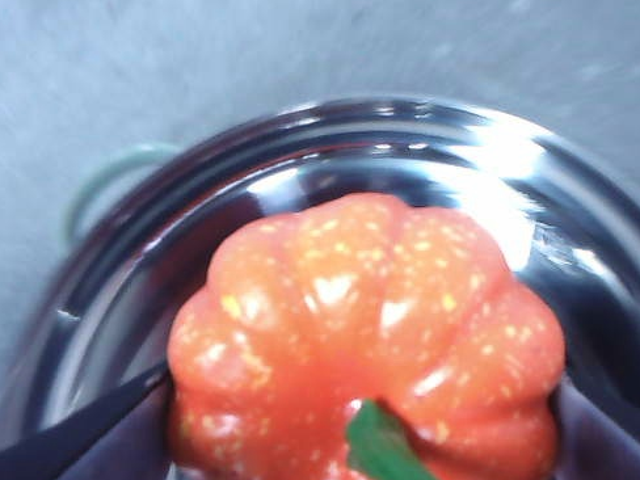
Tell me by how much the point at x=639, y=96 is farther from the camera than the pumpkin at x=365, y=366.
Around 27 cm.

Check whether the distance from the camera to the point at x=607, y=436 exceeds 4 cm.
Yes.

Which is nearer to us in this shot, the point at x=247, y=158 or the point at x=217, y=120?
The point at x=247, y=158.

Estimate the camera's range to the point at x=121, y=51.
Around 49 cm.

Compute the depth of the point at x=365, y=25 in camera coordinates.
Around 45 cm.

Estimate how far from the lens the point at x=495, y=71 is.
Around 40 cm.

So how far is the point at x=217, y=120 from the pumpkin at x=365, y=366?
Around 36 cm.

